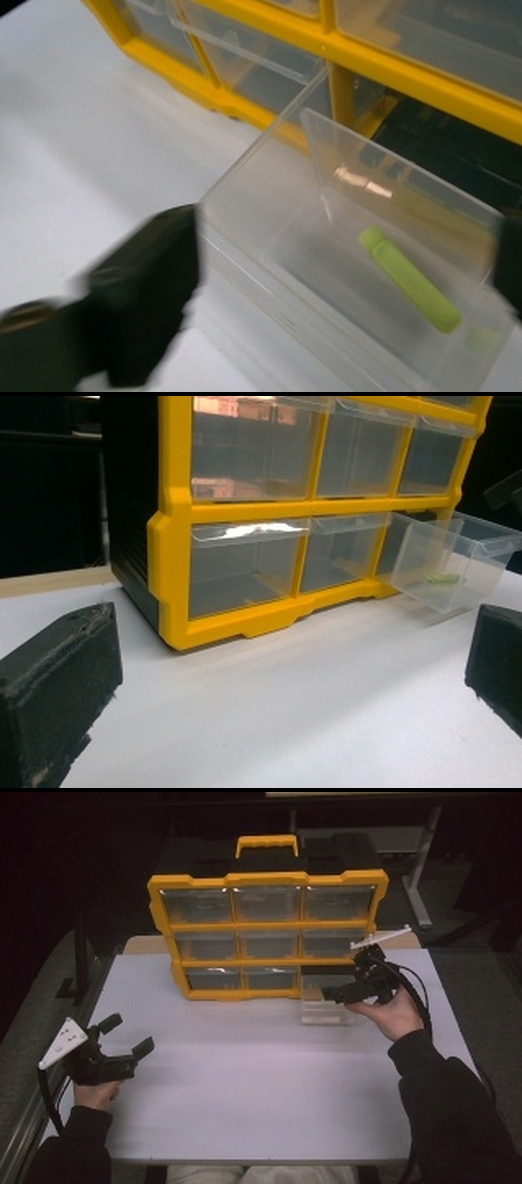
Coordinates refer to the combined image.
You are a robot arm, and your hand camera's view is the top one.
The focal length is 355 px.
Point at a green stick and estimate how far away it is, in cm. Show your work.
Location: (410, 280)
Opposite edges: (362, 231), (455, 328)
Apparent size = √((455 - 362)² + (328 - 231)²) = 134 px
Physical size ≈ 6.6 cm
Distance from the camera = focal length · physical size / apparent size = 355 · 6.6 / 134 = 17.5 cm
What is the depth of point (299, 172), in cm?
20.7
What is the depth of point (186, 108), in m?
0.312
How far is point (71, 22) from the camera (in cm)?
39.8
